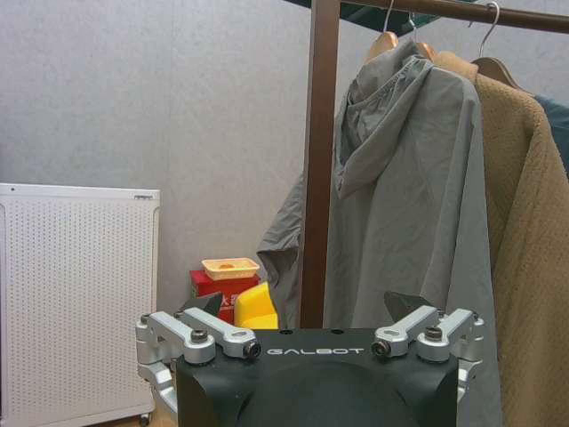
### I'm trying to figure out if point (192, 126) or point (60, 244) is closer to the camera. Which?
point (60, 244)

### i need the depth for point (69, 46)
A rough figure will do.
about 1.6 m

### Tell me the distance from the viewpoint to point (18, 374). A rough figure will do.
about 1.4 m

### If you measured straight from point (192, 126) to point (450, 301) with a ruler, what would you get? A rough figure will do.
about 1.7 m

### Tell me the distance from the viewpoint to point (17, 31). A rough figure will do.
about 1.5 m

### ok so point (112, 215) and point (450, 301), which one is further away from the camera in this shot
point (112, 215)

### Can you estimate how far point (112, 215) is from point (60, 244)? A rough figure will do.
about 0.2 m

